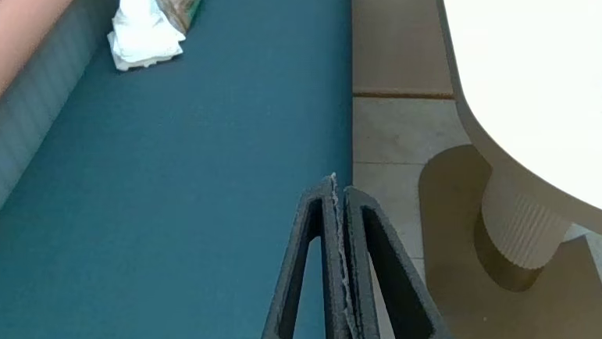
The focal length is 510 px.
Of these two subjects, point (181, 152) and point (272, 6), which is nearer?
point (181, 152)

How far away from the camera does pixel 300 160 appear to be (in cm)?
81.5

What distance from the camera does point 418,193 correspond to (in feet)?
4.598

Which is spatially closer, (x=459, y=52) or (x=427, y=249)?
(x=459, y=52)

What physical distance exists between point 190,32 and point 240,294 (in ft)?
2.211

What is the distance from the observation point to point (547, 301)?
1.137 meters

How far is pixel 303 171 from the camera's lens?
79.7cm

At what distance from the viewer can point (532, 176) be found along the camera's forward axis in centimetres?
35.7

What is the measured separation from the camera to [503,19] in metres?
0.505

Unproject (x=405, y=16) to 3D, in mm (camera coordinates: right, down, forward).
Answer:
(310, -455, 1557)

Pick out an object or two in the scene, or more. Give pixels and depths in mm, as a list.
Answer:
- bench (164, 241): 704 mm

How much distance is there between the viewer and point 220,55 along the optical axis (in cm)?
104.3

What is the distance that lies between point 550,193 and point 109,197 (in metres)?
0.629

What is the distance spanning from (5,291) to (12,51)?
342mm

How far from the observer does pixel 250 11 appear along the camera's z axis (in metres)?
1.174

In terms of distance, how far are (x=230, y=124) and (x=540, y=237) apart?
2.117 ft

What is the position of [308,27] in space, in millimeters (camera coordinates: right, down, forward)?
(14, -303, 1116)

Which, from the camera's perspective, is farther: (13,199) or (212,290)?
(13,199)
